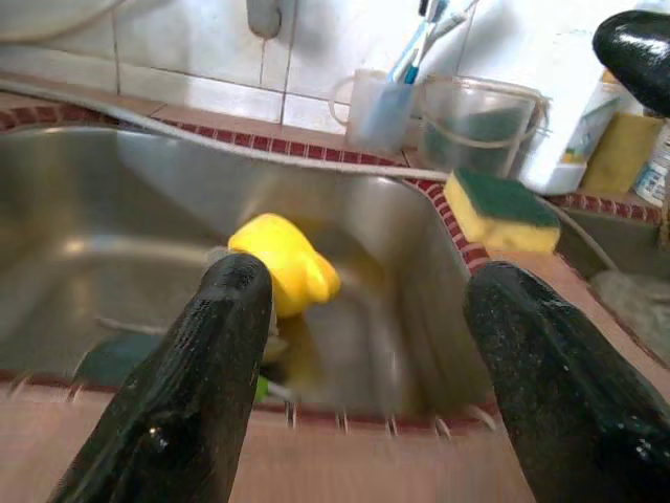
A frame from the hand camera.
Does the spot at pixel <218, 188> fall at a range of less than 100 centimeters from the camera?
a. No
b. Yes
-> b.
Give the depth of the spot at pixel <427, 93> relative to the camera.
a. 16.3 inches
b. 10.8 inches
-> a.
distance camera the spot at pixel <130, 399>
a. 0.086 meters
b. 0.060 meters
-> b.
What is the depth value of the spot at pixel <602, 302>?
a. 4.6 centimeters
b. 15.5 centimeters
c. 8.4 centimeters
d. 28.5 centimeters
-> d.
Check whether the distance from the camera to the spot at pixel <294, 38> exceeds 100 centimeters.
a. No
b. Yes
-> a.
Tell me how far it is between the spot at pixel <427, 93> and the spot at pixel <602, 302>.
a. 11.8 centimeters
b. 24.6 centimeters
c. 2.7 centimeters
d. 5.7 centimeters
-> b.
